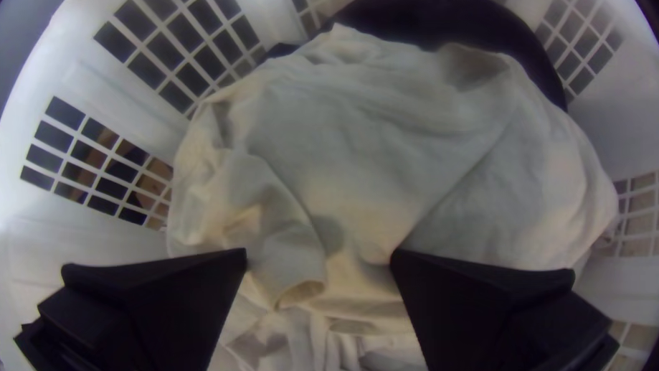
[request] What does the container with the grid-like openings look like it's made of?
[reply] It seems to be made of white plastic.
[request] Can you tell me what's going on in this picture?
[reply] Two black gripper fingers reach over a crumpled, pale piece of fabric lying in a white basket with grid-like openings, with something dark at the far side.
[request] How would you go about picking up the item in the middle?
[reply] Pinch a raised fold and lift
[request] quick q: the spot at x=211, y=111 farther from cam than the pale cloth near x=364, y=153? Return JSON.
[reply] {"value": true}
